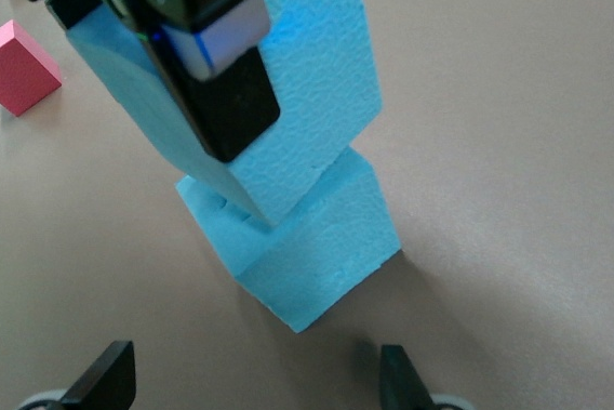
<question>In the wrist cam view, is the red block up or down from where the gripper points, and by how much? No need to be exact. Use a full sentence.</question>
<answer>Viewed through the wrist-mounted camera, the red block is displaced vertically from the gripper's boresight by 0.16 metres up.</answer>
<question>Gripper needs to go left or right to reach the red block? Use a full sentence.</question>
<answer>To grasp the red block, the jaws have to slide left.</answer>
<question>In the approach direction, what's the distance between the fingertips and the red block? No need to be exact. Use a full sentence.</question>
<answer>The remaining forward travel before the fingers are even with the red block is 0.25 metres.</answer>
